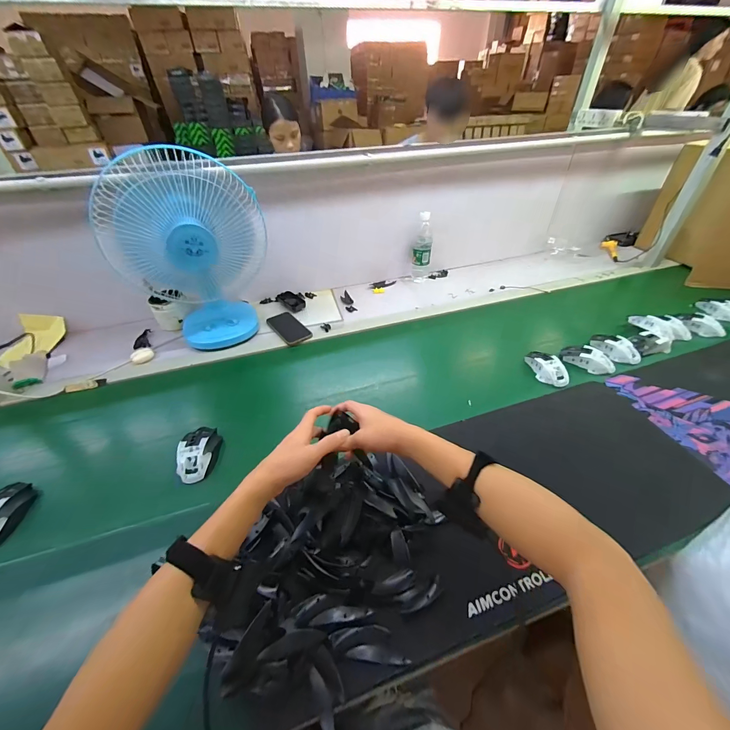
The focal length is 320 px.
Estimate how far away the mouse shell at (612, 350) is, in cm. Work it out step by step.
Edge pixels: (596, 334), (637, 364)
True size across the view ≈ 12.7 cm
Apparent size = √((637 - 596)² + (364 - 334)²) = 51 px
Depth = focal length × true size / apparent size = 320 × 12.7 / 51 = 79.7 cm
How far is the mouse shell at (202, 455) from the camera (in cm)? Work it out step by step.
Edge pixels: (199, 427), (199, 482)
True size across the view ≈ 10.5 cm
Apparent size = 482 - 427 = 55 px
Depth = focal length × true size / apparent size = 320 × 10.5 / 55 = 61.1 cm
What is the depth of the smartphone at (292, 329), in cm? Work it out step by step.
Edge pixels: (275, 315), (303, 342)
True size across the view ≈ 11.3 cm
Apparent size = √((303 - 275)² + (342 - 315)²) = 39 px
Depth = focal length × true size / apparent size = 320 × 11.3 / 39 = 92.7 cm
